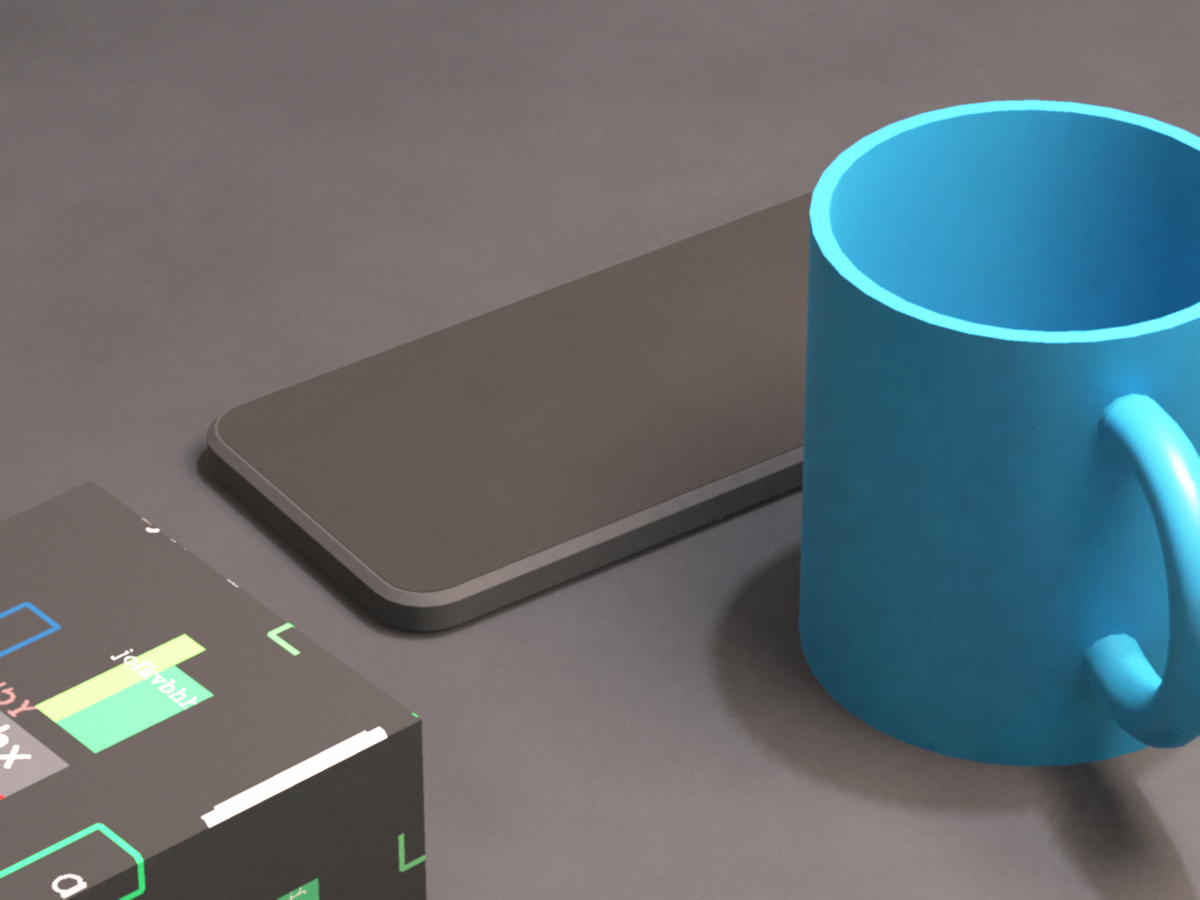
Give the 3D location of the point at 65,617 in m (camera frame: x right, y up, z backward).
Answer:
(-0.084, -0.026, -0.785)

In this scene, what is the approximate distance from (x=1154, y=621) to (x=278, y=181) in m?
0.24

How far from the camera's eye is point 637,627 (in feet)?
2.78

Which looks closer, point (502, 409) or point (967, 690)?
point (967, 690)

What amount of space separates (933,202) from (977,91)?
168 mm

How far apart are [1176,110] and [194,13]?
0.661 ft

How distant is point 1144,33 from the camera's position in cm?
101.9

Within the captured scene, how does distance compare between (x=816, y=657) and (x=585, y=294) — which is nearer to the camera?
(x=816, y=657)

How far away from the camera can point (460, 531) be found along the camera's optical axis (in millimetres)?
858

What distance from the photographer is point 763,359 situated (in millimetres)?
903

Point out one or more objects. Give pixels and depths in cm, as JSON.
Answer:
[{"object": "mug", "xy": [1007, 444], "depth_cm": 78.2}]

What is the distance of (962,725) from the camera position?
81.4 cm

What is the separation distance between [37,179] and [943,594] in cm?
24.8

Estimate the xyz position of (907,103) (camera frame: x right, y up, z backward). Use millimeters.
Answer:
(61, 69, -996)

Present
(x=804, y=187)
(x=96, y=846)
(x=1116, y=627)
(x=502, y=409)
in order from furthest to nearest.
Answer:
(x=804, y=187)
(x=502, y=409)
(x=1116, y=627)
(x=96, y=846)

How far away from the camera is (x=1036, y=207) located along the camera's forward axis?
0.84 meters

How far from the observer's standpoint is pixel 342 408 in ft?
2.92

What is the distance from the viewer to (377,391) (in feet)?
2.93
